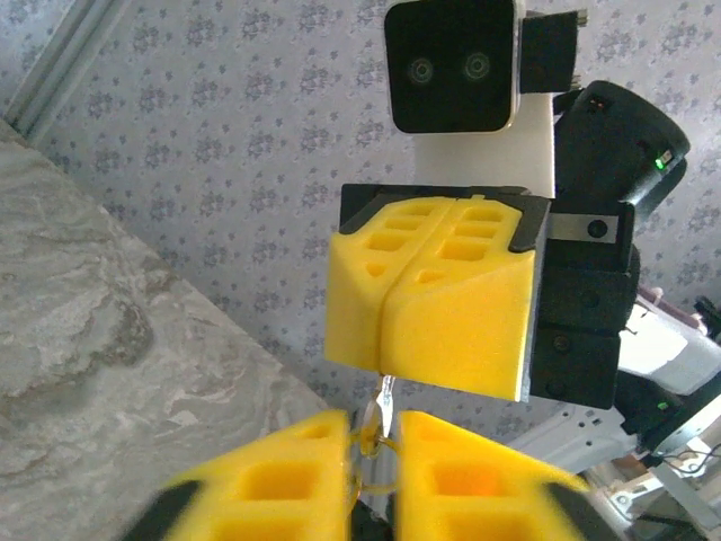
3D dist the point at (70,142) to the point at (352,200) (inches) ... 30
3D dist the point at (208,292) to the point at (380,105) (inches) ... 17
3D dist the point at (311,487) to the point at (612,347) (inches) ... 4
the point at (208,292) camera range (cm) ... 77
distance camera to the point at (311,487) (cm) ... 6
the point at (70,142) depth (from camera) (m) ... 0.72
